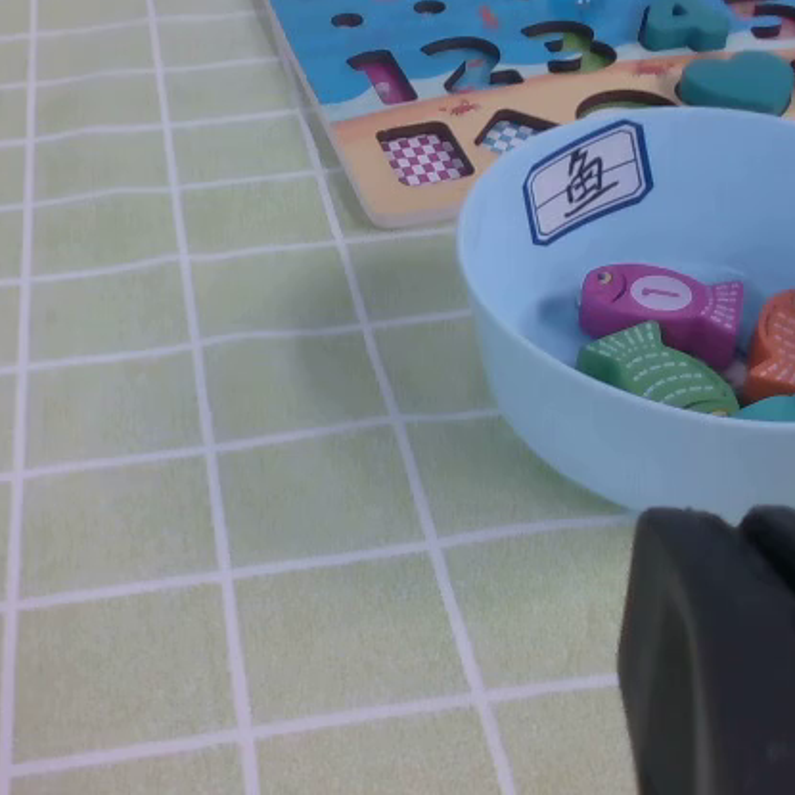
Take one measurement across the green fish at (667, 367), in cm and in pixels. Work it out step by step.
Actual span ≈ 3.4 cm
Endpoints: (599, 340), (734, 394)
Apparent span = sqrt((734 - 599)^2 + (394 - 340)^2) = 145 px
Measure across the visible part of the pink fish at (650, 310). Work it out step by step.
Actual span ≈ 3.9 cm
Endpoints: (582, 298), (738, 327)
Apparent span = sqrt((738 - 582)^2 + (327 - 298)^2) = 159 px
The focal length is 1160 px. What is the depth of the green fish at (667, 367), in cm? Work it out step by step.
Depth = focal length * actual span / apparent span = 1160 * 3.4 / 145 = 27.2 cm
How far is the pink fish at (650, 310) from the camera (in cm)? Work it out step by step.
Depth = focal length * actual span / apparent span = 1160 * 3.9 / 159 = 28.5 cm
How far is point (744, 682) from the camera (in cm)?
7.9
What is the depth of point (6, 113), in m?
0.42
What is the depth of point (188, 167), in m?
0.39
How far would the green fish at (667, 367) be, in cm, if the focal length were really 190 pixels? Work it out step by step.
Depth = focal length * actual span / apparent span = 190 * 3.4 / 145 = 4.5 cm
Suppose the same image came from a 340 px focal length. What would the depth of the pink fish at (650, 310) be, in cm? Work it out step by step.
Depth = focal length * actual span / apparent span = 340 * 3.9 / 159 = 8.3 cm
